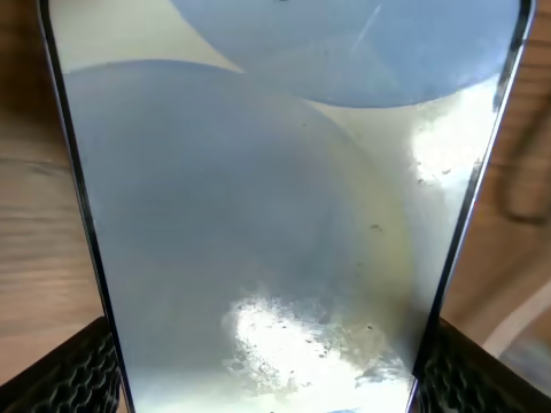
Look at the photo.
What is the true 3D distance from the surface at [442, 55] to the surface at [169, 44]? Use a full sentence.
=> The surface at [169, 44] lies at a distance from the surface at [442, 55] of about 4.5 centimeters.
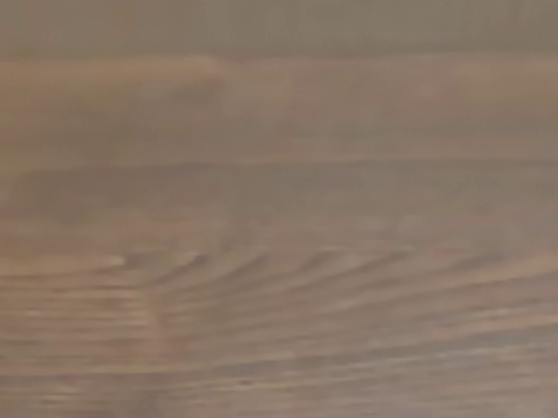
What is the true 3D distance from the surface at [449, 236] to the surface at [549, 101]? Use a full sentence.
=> The surface at [549, 101] lies at a distance from the surface at [449, 236] of about 17.4 centimeters.
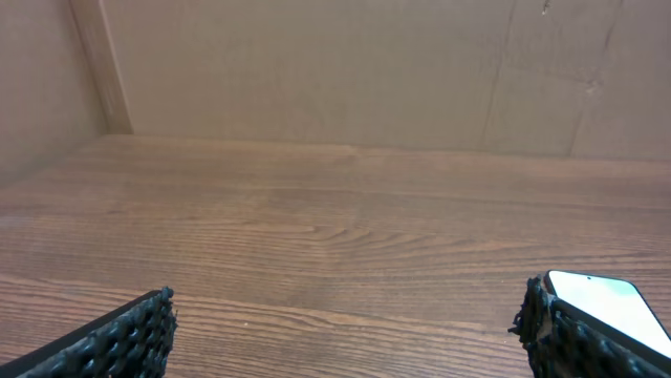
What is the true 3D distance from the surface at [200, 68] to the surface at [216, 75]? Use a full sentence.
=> The surface at [216, 75] lies at a distance from the surface at [200, 68] of about 2.9 centimeters.
